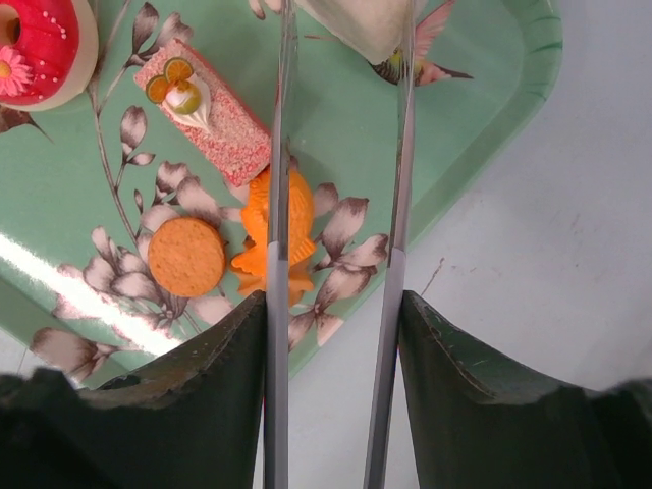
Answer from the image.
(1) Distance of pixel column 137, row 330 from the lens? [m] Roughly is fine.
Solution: Maybe 0.25 metres.
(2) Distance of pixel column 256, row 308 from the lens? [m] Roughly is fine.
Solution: Maybe 0.12 metres.
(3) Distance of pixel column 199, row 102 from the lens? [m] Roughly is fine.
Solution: Maybe 0.18 metres.
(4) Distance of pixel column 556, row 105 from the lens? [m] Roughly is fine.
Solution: Maybe 0.22 metres.
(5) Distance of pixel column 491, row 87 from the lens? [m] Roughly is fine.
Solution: Maybe 0.22 metres.
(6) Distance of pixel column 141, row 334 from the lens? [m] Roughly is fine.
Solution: Maybe 0.25 metres.
